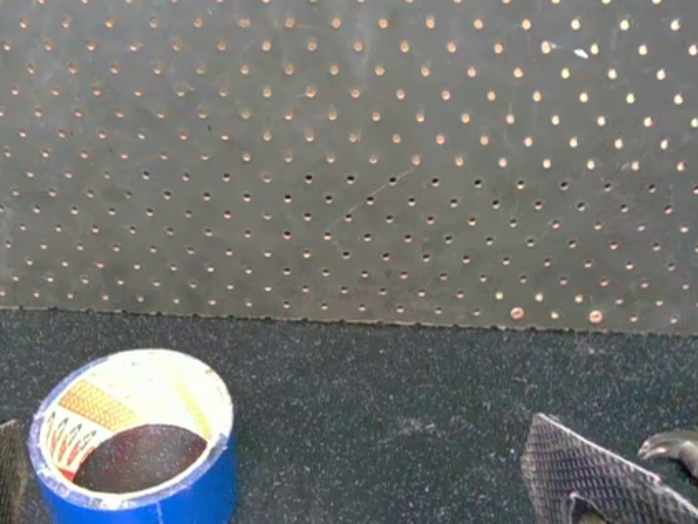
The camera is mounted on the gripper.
how far left or right do the fingers have to go to be in line with the tape roll at (x=138, y=451)
Report lengths in cm. Digits only. Positive means right.

-7.5

What advance is still needed to bring the fingertips level with the tape roll at (x=138, y=451) in cm? Digits only.

12.9

Does the hand have to go higher or lower in its camera image to point at the tape roll at (x=138, y=451)?

down

